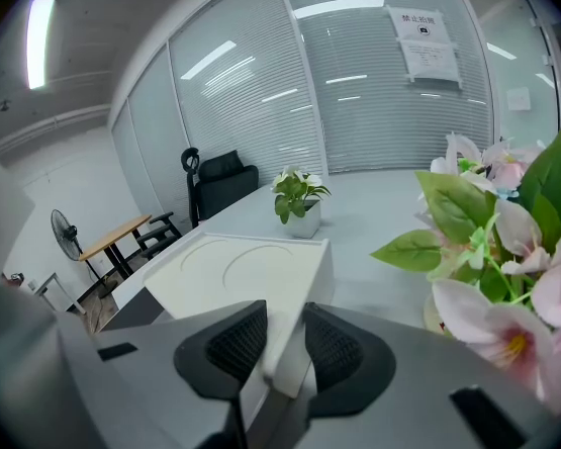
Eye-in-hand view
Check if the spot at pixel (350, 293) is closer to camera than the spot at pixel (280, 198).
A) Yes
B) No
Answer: A
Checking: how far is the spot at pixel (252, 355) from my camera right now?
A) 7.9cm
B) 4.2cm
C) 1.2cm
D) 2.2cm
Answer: A
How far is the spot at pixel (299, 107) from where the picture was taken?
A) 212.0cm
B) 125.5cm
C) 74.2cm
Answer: C
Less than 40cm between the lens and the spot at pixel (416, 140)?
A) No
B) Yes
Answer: A
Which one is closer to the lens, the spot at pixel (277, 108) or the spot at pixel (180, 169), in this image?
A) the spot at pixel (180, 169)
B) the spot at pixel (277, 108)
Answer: B
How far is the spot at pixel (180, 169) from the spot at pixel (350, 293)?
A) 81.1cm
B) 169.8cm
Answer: B
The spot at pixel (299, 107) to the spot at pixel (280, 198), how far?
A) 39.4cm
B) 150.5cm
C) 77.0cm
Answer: C
